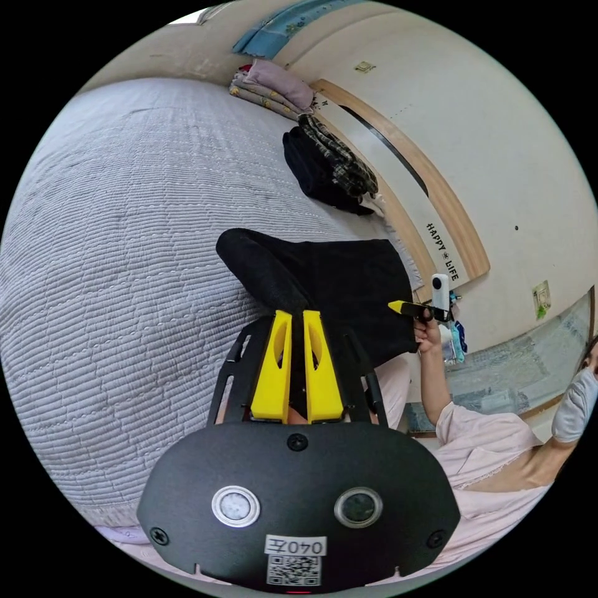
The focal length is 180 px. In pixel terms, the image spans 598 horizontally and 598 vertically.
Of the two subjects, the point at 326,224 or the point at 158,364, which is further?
the point at 326,224

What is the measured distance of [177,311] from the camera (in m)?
0.237

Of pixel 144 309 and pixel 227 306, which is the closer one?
pixel 144 309

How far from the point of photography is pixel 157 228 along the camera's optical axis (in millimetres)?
248

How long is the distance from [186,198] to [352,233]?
71.4cm

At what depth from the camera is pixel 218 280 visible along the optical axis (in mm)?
301

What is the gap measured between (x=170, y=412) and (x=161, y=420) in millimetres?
19

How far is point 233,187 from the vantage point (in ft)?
1.358

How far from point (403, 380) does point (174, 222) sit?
0.767 metres

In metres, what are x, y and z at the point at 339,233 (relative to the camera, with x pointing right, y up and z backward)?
(0.168, 0.308, -0.703)

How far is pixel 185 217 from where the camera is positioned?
29.4cm

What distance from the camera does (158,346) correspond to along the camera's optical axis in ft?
0.662

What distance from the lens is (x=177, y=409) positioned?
0.191 m

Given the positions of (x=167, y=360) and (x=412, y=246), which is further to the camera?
(x=412, y=246)

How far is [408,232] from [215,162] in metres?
1.262

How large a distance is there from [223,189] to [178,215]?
0.169 metres

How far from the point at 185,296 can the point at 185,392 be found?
0.151m

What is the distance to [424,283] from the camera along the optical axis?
43.63 inches

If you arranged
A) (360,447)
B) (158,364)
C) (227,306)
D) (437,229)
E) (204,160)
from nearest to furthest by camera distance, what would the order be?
(360,447) → (158,364) → (227,306) → (204,160) → (437,229)

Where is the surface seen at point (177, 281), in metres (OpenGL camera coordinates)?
(-0.206, 0.040, -0.252)

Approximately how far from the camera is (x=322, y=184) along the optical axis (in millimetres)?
620

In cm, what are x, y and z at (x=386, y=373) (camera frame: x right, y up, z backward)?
(27.4, -21.6, -49.5)

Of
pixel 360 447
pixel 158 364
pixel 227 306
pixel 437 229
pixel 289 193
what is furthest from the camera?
pixel 437 229
